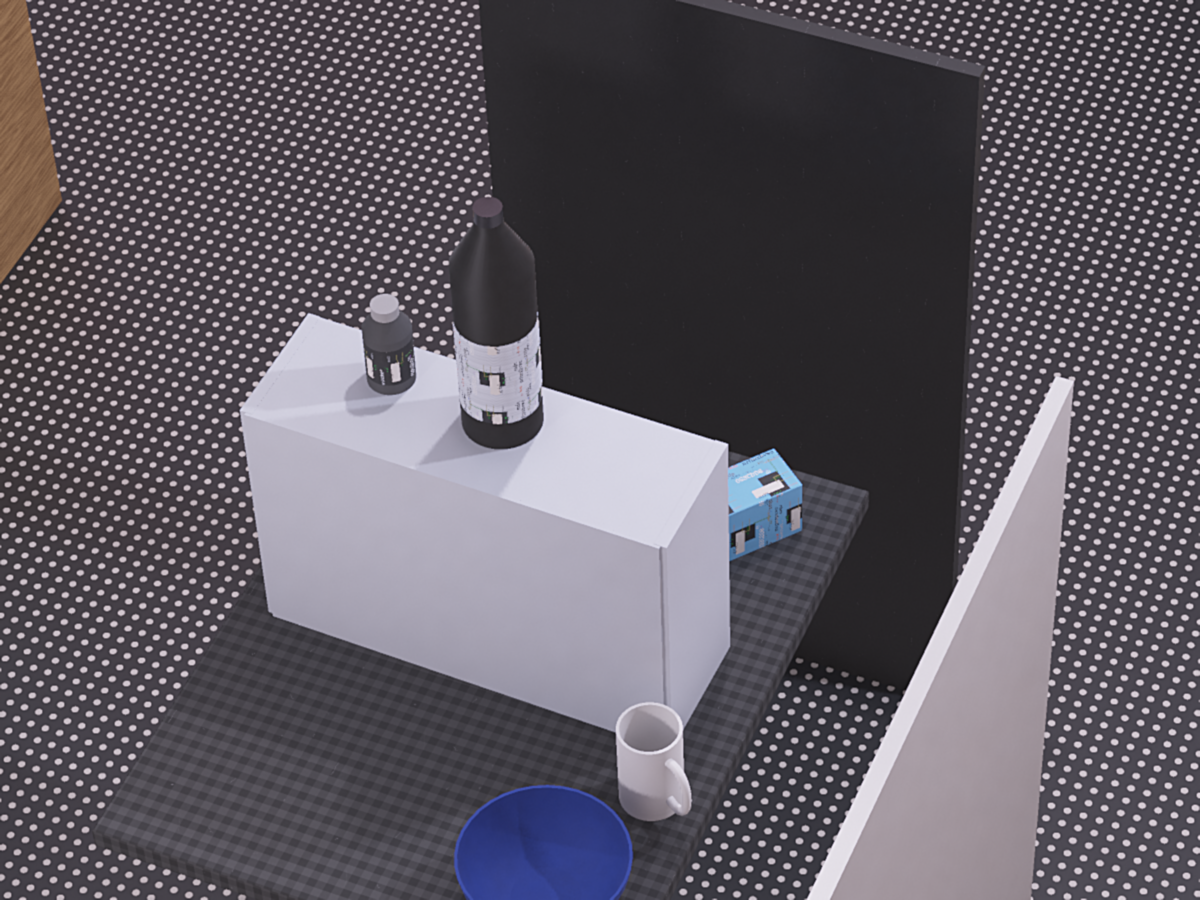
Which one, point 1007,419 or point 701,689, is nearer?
point 701,689

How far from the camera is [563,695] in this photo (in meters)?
4.288

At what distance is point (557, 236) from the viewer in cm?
491.1

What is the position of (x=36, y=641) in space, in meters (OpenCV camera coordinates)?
(-0.773, 0.263, 5.377)

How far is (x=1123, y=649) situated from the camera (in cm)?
530.7

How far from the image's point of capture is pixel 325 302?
228.68 inches

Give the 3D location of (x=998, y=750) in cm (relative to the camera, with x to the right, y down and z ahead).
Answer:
(45.4, 34.2, 446.2)

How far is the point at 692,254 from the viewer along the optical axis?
15.859 feet

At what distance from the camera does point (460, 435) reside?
4.151 metres

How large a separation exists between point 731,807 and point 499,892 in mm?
1041

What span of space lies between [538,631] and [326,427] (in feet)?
1.048

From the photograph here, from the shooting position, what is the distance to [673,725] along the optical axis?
13.704 feet

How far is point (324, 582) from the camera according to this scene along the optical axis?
14.221 ft

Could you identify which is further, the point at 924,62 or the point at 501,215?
the point at 924,62

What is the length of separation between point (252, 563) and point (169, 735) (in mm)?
1162

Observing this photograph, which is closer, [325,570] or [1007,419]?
[325,570]

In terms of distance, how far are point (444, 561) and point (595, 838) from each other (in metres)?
0.338
